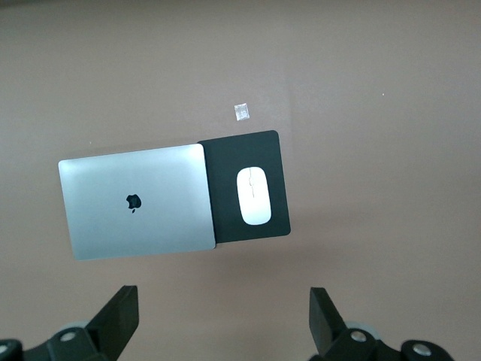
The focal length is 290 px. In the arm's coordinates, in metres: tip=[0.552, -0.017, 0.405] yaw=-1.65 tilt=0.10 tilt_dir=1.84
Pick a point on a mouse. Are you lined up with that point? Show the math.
Mouse: pixel (252, 189)
Going straight down, the gripper lands at: (257, 190)
Gap right in the picture ~ -0.008 m
Gap up in the picture ~ 0.000 m
Picture right, in the arm's axes = (cos(yaw), sin(yaw)) = (cos(-1.65), sin(-1.65)) = (-0.079, -0.997)
Picture up, in the arm's axes = (-sin(yaw), cos(yaw)) = (0.997, -0.079)
Move = gap right * picture right + gap up * picture up = -0.008 * (-0.079, -0.997) + 0.000 * (0.997, -0.079) = (0.001, 0.008) m
New position = tip + move = (0.552, -0.017) + (0.001, 0.008) = (0.553, -0.009) m
Length of the move = sqrt(0.001**2 + 0.008**2) = 0.008 m
Lined up (within 0.02 m)? 0.008 < 0.02, so yes
